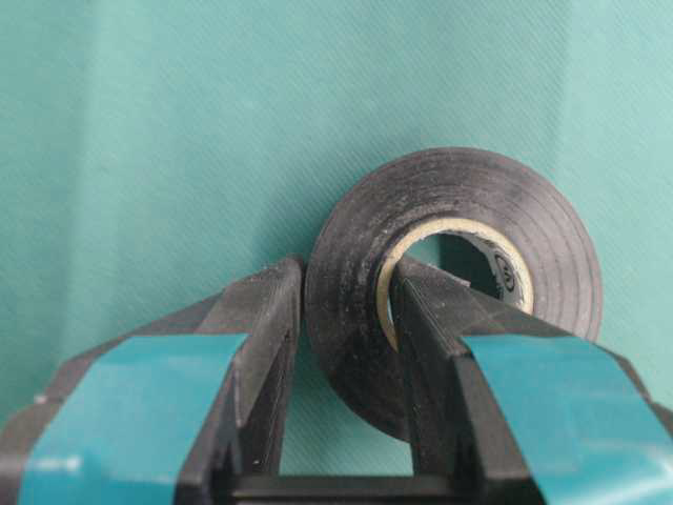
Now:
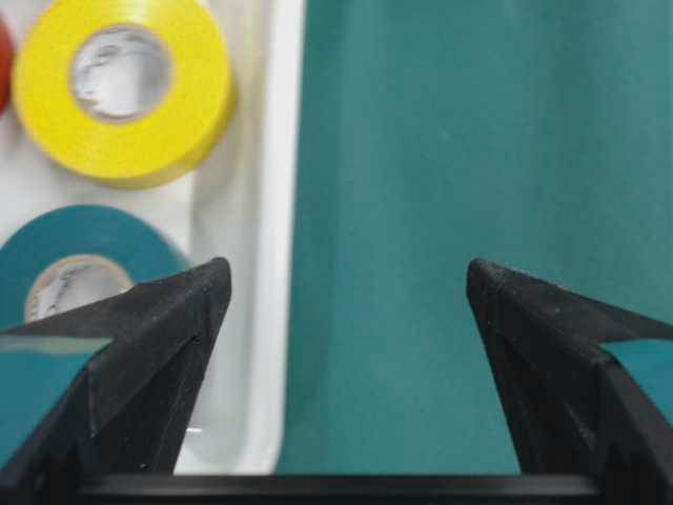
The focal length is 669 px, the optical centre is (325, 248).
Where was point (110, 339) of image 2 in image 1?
on the gripper
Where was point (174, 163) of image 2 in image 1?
out of view
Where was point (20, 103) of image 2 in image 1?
out of view
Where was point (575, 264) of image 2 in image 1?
hidden
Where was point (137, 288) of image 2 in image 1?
on the gripper
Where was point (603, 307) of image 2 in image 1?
on the gripper
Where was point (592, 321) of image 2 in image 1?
on the gripper
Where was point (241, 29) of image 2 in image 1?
out of view
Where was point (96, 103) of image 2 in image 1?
out of view
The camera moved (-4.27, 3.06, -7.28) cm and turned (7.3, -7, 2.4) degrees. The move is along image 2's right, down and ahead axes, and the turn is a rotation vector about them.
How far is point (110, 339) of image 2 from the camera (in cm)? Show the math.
Match in image 1: it moves with the camera, so can't triangulate
Estimated depth: about 10.7 cm
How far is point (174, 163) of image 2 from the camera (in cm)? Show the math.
Match in image 1: out of view, so can't triangulate
Estimated depth: about 23.1 cm
